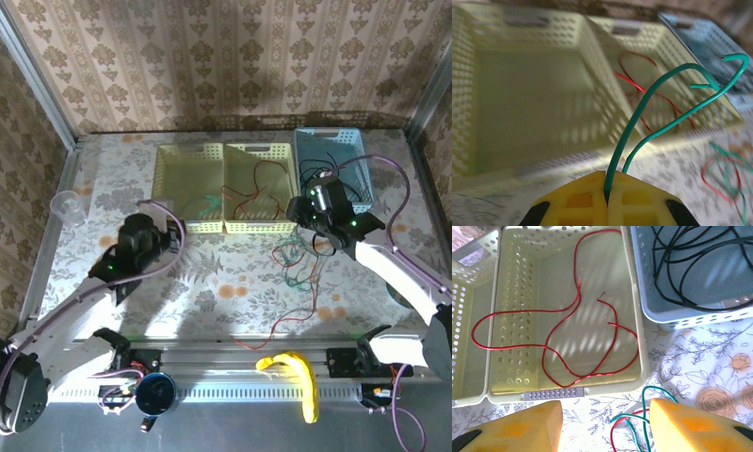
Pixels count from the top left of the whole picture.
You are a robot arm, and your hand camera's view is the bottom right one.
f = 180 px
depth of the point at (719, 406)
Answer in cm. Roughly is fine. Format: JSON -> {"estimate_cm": 20}
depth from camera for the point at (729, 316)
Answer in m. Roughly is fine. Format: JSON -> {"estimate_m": 0.20}
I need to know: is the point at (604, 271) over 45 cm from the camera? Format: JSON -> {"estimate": false}
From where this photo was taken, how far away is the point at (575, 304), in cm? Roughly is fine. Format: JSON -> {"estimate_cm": 31}
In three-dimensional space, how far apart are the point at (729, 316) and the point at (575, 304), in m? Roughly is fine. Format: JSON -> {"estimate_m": 0.22}
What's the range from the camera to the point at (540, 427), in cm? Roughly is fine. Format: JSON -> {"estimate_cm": 7}
